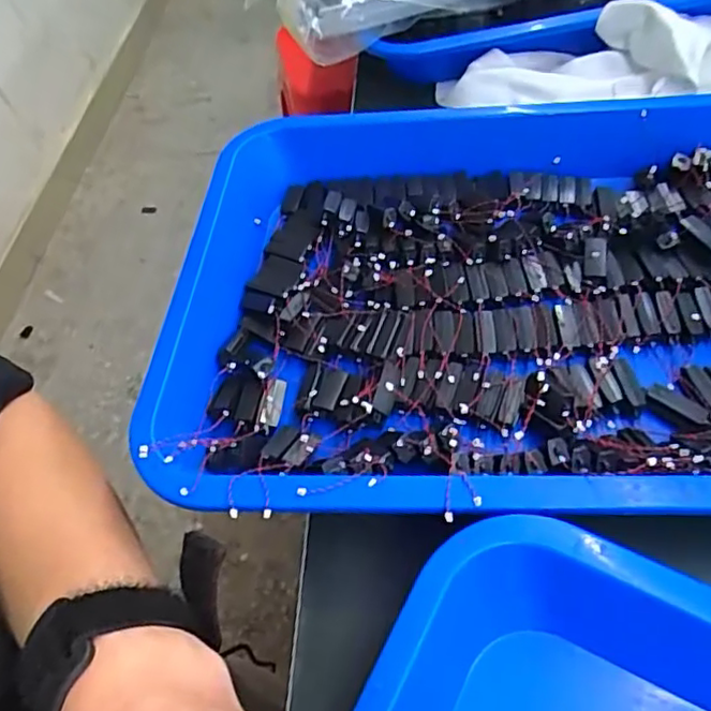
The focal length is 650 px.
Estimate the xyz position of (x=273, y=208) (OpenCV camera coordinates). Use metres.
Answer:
(-0.054, -0.099, 0.431)

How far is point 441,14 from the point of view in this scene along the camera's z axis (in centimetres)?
47.2

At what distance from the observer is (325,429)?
32.2 cm

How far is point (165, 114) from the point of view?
173.2 centimetres

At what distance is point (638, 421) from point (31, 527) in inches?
10.66

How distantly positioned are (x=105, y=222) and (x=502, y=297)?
4.577 feet

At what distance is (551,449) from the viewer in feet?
0.914

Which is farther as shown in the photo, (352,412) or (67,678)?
(352,412)

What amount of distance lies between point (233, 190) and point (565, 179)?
0.216m

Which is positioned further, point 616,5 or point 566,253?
point 616,5

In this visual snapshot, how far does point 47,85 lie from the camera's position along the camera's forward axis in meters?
1.477

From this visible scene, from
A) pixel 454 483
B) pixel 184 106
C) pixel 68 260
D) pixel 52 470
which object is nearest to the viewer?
pixel 454 483

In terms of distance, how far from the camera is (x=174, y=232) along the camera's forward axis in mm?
1494

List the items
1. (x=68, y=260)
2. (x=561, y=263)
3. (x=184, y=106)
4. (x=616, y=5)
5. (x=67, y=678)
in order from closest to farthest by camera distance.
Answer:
(x=67, y=678) → (x=561, y=263) → (x=616, y=5) → (x=68, y=260) → (x=184, y=106)

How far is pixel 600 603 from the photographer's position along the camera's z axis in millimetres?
240

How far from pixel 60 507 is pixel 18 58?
1.454 metres

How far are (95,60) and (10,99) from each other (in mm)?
345

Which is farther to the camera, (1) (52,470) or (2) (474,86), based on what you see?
(2) (474,86)

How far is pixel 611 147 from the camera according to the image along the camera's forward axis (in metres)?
0.397

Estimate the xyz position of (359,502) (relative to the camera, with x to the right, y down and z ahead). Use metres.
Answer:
(0.002, 0.058, 0.264)

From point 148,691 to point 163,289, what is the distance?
1282mm

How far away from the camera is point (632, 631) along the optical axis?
0.240 m

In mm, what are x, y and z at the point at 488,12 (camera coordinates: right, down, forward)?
(104, -270, 487)
